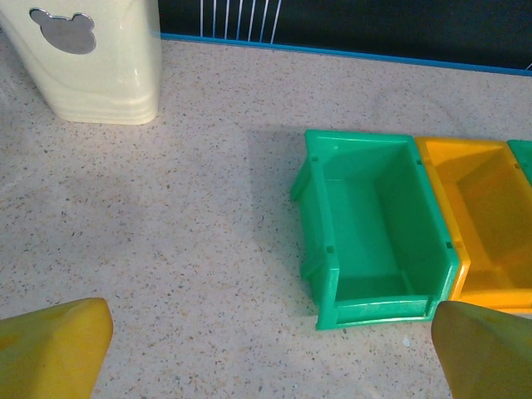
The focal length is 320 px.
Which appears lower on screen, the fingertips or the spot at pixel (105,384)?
the spot at pixel (105,384)
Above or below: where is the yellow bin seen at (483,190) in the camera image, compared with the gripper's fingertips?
above
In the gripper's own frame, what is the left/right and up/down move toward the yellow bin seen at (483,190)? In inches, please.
9.9 inches to the right, then 3.6 inches down
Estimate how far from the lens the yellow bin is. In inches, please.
14.9 inches
